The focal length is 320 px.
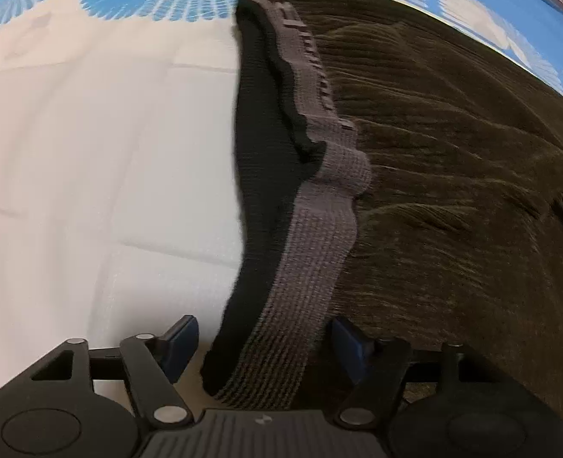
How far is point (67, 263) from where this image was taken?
15.0cm

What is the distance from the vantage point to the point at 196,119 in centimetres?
18.9

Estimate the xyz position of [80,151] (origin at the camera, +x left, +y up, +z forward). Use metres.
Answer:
(0.129, 0.052, 0.170)

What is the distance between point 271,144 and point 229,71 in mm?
75

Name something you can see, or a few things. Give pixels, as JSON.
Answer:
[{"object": "grey waistband", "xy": [312, 233]}]

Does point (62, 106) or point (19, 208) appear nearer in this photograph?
point (19, 208)

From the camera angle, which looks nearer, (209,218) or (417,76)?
(209,218)

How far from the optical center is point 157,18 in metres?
0.21

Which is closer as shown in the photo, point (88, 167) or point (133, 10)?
point (88, 167)

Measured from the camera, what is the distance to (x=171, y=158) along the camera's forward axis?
0.18 meters

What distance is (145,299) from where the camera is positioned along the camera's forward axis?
0.15 m

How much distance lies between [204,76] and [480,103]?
0.22 m

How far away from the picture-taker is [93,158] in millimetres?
170

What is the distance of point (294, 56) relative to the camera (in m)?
0.19

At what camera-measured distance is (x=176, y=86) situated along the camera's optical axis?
194 mm

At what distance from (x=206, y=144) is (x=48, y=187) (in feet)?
0.35

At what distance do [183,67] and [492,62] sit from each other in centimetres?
30.3

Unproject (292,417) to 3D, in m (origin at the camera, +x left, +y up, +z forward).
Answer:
(-0.003, -0.039, 0.058)
